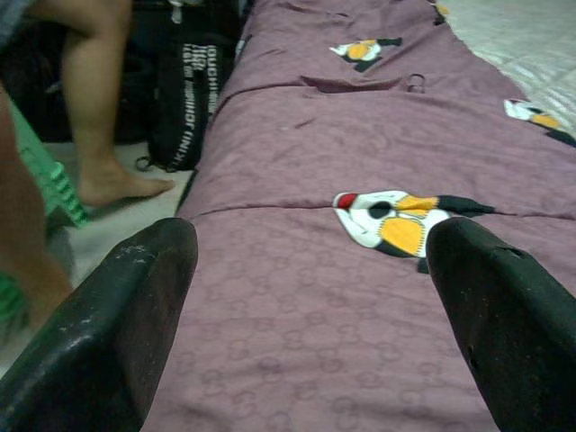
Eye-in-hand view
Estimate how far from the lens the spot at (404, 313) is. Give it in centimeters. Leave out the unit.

24.0

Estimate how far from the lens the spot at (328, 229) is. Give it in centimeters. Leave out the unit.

30.1

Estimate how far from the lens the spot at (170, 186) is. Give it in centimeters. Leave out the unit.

98.0

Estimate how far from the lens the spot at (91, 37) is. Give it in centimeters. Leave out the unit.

65.0

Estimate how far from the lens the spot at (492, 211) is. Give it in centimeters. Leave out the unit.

32.1

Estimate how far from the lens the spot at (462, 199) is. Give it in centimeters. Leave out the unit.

33.4

